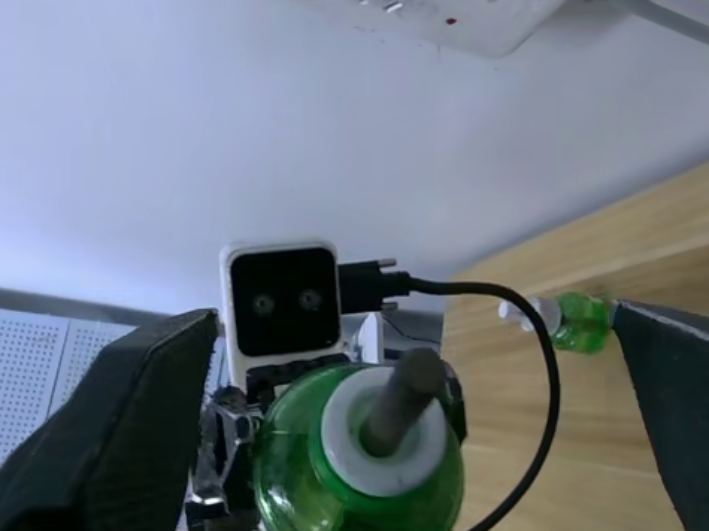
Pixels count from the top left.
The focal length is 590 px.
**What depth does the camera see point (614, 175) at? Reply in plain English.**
The camera is 44.4cm from point (614, 175).

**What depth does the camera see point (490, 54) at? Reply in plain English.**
The camera is 26.1cm from point (490, 54).

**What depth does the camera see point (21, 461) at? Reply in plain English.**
The camera is 6.3cm from point (21, 461).

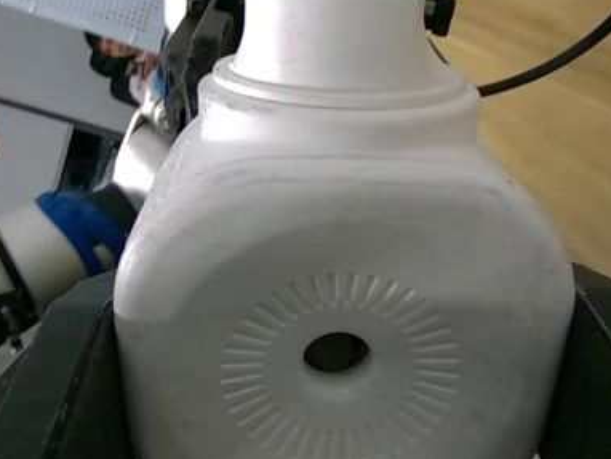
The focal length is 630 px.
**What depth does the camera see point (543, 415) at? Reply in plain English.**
The camera is 8.4cm from point (543, 415).

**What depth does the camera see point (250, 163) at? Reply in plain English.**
The camera is 7.0cm from point (250, 163).

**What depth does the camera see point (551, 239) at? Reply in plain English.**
The camera is 7.3cm from point (551, 239).

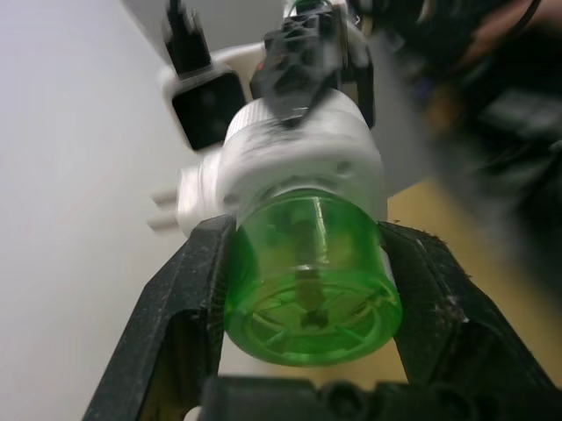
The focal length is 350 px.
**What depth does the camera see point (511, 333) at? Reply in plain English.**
The camera is 6.2cm from point (511, 333).

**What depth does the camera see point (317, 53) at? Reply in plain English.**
The camera is 11.2cm from point (317, 53).

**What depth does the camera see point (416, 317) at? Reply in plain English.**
The camera is 7.5cm from point (416, 317).

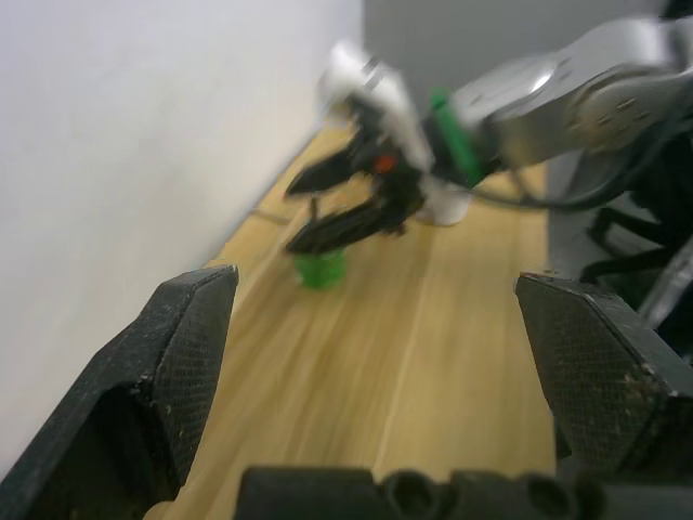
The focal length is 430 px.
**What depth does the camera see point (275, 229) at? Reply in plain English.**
The camera is 41.0cm from point (275, 229).

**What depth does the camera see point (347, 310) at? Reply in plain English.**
The camera is 32.7cm from point (347, 310).

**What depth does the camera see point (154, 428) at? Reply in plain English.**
The camera is 6.4cm from point (154, 428).

